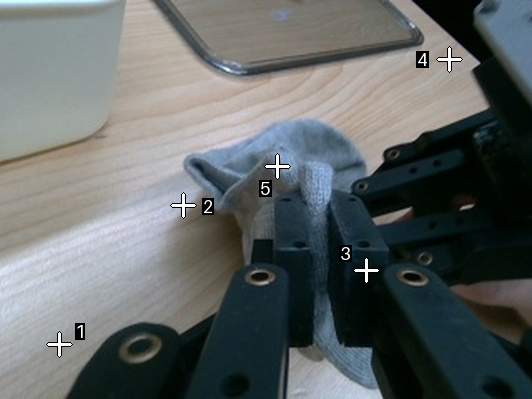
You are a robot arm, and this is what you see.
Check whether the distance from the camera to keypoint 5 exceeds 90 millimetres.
yes
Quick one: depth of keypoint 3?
about 75 millimetres
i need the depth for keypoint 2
about 180 millimetres
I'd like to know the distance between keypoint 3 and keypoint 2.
about 122 millimetres
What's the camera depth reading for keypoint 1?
about 130 millimetres
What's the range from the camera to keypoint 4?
about 417 millimetres
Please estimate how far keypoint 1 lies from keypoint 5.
about 100 millimetres
